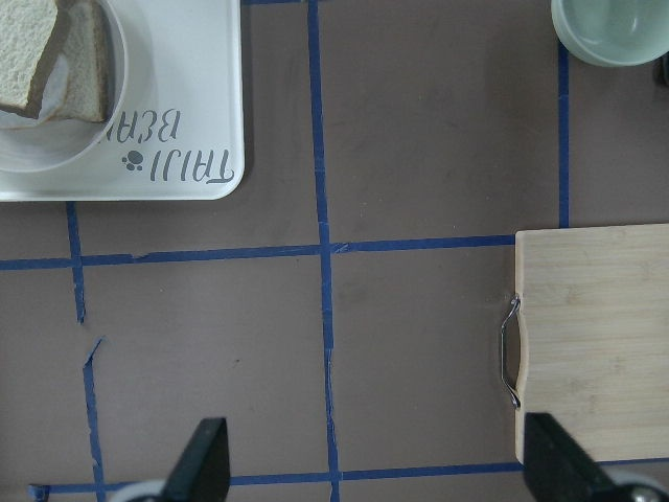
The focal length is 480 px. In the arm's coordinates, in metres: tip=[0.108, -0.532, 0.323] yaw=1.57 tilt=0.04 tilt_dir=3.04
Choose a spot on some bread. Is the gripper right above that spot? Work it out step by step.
Bread: pixel (85, 49)
Going straight down, the gripper lands at: (348, 292)
Gap right in the image: about -0.232 m
Gap up in the image: about 0.229 m
Image right, in the arm's axes = (cos(yaw), sin(yaw)) = (cos(1.57), sin(1.57)) = (0.001, 1.000)
Image up, in the arm's axes = (-sin(yaw), cos(yaw)) = (-1.000, 0.001)
Move = gap right * image right + gap up * image up = -0.232 * (0.001, 1.000) + 0.229 * (-1.000, 0.001) = (-0.229, -0.232) m
New position = tip + move = (0.108, -0.532) + (-0.229, -0.232) = (-0.121, -0.764) m
Length of the move = sqrt((-0.229)^2 + (-0.232)^2) = 0.326 m
Lined up (within 0.02 m)? 0.326 >= 0.02, so no
